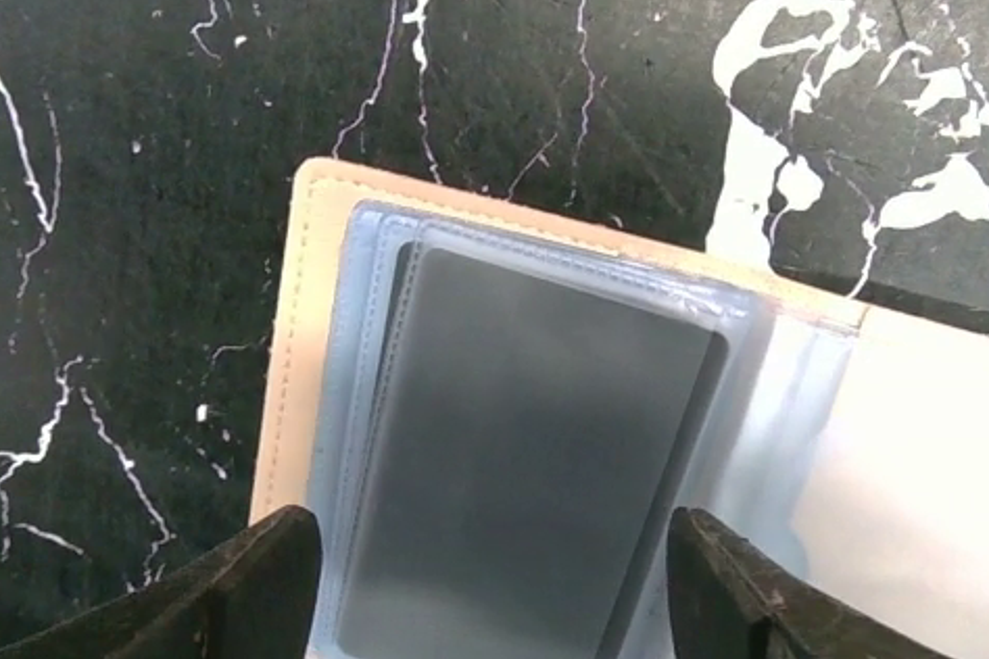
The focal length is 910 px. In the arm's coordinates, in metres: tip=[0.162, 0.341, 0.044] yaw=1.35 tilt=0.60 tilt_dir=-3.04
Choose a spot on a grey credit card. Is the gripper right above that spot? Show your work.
Grey credit card: pixel (524, 476)
Going straight down, the gripper lands at: (510, 488)
Error right in the picture ≈ 0.002 m
Error up in the picture ≈ 0.003 m
Picture right, in the arm's axes = (cos(yaw), sin(yaw)) = (cos(1.35), sin(1.35)) = (0.219, 0.976)
Picture up, in the arm's axes = (-sin(yaw), cos(yaw)) = (-0.976, 0.219)
Move = error right * picture right + error up * picture up = 0.002 * (0.219, 0.976) + 0.003 * (-0.976, 0.219) = (-0.002, 0.003) m
Goal = tip + move = (0.162, 0.341) + (-0.002, 0.003) = (0.160, 0.344) m
Distance to move = sqrt((-0.002)^2 + 0.003^2) = 0.004 m
Lined up (within 0.02 m)? 0.004 < 0.02, so yes
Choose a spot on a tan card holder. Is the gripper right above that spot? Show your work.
Tan card holder: pixel (291, 328)
Going straight down, the gripper lands at: (510, 488)
Error right in the picture ≈ -0.042 m
Error up in the picture ≈ 0.027 m
Picture right, in the arm's axes = (cos(yaw), sin(yaw)) = (cos(1.35), sin(1.35)) = (0.219, 0.976)
Picture up, in the arm's axes = (-sin(yaw), cos(yaw)) = (-0.976, 0.219)
Move = error right * picture right + error up * picture up = -0.042 * (0.219, 0.976) + 0.027 * (-0.976, 0.219) = (-0.036, -0.035) m
Goal = tip + move = (0.162, 0.341) + (-0.036, -0.035) = (0.126, 0.306) m
Distance to move = sqrt((-0.036)^2 + (-0.035)^2) = 0.050 m
Lined up (within 0.02 m)? 0.050 >= 0.02, so no
